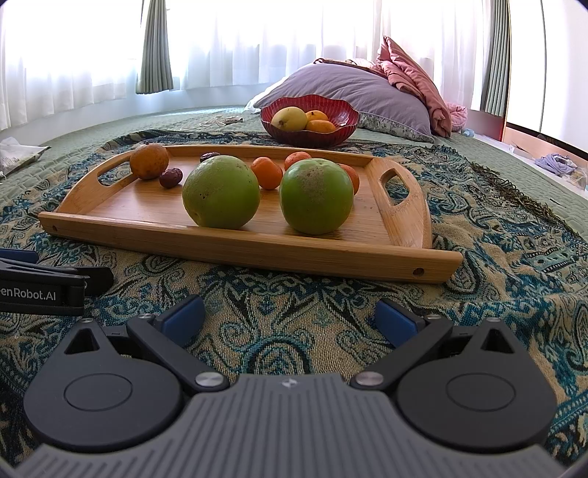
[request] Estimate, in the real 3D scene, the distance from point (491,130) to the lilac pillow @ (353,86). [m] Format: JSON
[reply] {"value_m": 1.19}
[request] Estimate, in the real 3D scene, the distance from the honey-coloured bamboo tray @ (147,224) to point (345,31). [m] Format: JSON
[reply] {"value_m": 1.64}
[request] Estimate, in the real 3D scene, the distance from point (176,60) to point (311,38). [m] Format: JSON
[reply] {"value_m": 0.89}
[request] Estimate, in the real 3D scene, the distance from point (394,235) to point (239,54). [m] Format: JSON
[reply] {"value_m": 1.69}
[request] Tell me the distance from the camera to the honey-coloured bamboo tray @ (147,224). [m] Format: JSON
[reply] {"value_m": 0.18}
